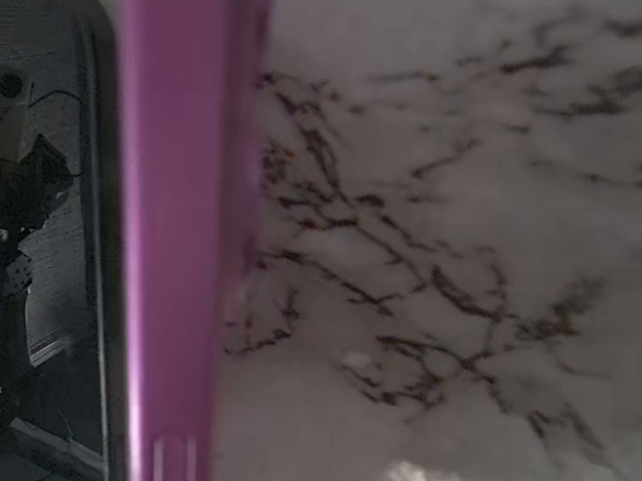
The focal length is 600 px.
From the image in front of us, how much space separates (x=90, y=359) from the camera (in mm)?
118

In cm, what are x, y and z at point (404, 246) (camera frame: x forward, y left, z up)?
(10.2, -1.2, -0.1)

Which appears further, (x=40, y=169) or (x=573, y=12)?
(x=40, y=169)

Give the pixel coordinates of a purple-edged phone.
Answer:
(176, 178)

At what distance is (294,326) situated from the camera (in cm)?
11.1

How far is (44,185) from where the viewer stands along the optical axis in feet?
0.37

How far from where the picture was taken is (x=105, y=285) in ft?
0.37

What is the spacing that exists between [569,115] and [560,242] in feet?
0.05

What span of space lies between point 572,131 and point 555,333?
26 millimetres

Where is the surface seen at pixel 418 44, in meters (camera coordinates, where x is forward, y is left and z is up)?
(0.096, -0.012, 0.025)

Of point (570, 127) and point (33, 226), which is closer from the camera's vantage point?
point (570, 127)

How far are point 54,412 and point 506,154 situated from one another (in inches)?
4.08

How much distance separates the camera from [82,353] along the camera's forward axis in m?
0.12

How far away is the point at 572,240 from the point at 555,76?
0.068 ft

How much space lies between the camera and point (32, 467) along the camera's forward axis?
0.446ft

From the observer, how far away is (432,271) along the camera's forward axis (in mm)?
101

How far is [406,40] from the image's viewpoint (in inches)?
3.79
